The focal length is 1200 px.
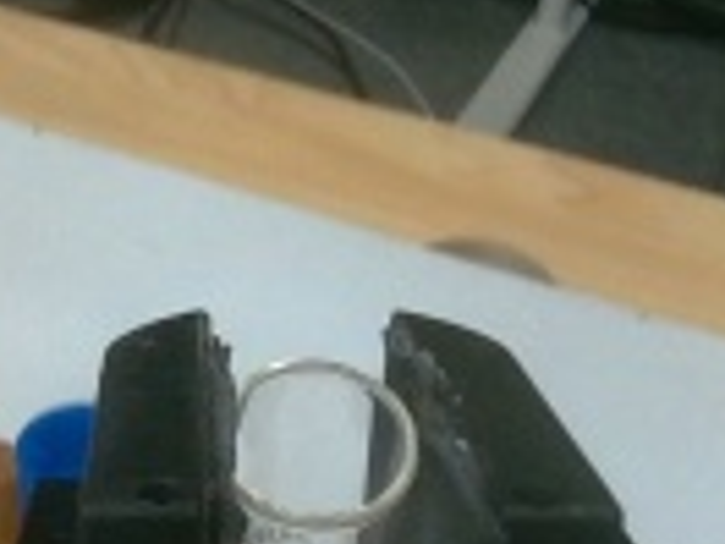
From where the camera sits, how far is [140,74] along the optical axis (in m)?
0.467

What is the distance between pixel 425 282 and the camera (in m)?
0.354

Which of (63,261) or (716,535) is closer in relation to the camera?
(716,535)

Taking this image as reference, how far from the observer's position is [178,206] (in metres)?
0.369

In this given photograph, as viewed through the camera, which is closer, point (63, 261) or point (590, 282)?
point (63, 261)

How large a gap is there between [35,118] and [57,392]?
0.165 m

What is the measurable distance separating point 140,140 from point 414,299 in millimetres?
139

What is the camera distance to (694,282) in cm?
39.8

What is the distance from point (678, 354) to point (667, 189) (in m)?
0.110

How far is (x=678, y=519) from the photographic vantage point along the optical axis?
0.295 meters

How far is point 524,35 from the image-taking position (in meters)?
1.710

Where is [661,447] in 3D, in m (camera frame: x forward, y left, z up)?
(0.312, -0.074, -0.045)

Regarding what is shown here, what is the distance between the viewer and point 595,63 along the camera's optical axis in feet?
5.709

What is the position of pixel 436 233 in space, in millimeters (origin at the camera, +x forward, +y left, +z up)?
(406, -23, 12)

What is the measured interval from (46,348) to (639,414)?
157mm

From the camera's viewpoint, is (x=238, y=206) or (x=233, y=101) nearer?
(x=238, y=206)

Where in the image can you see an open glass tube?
(315, 524)

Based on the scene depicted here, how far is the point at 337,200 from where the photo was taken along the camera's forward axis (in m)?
0.413
